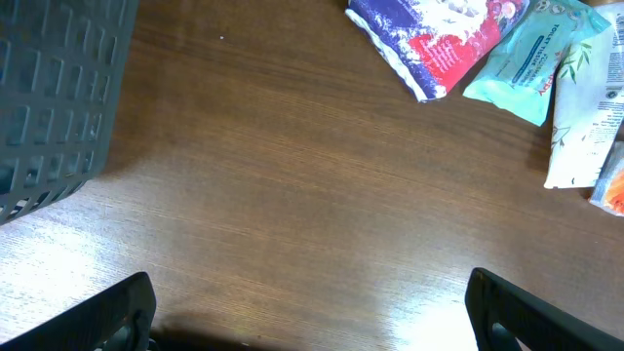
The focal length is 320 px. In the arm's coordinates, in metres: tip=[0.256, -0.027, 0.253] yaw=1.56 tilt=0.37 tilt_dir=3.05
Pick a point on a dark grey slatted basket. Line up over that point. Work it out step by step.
Dark grey slatted basket: pixel (63, 37)
Spot straight below the gripper: (304, 186)
Gap right in the image ≈ -0.176 m
Gap up in the image ≈ 0.122 m
Image right, in the arm's axes = (cos(yaw), sin(yaw)) = (cos(1.56), sin(1.56)) = (0.011, 1.000)
Image up, in the arm's axes = (-sin(yaw), cos(yaw)) = (-1.000, 0.011)
Move = gap right · image right + gap up · image up = -0.176 · (0.011, 1.000) + 0.122 · (-1.000, 0.011) = (-0.124, -0.175) m
Goal = tip + move = (0.256, -0.027) + (-0.124, -0.175) = (0.132, -0.202) m
Distance to move = √((-0.124)² + (-0.175)²) = 0.214 m
Already lined up (within 0.02 m)? 0.214 ≥ 0.02, so no
